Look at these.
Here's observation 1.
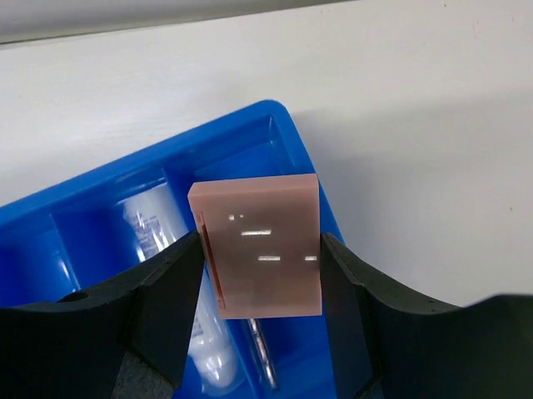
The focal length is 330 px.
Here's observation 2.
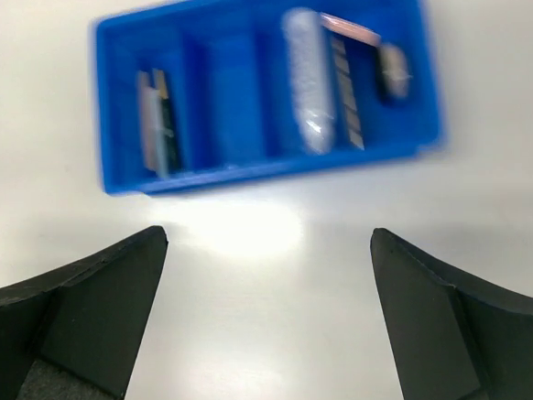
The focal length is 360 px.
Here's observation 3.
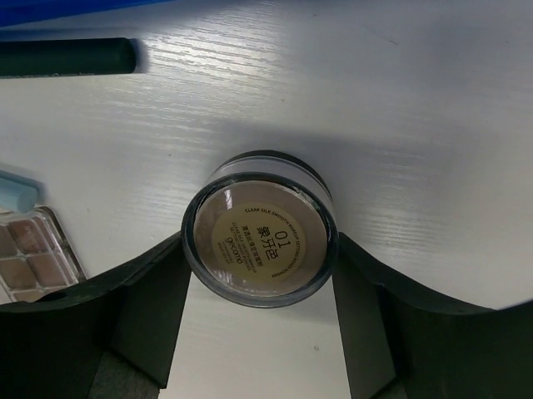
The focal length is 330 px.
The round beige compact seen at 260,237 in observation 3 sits 12.0 cm from the camera.
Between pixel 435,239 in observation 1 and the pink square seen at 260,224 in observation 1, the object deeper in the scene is pixel 435,239 in observation 1.
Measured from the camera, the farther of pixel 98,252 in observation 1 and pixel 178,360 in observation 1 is pixel 98,252 in observation 1.
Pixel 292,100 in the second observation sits 42.3 cm from the camera.
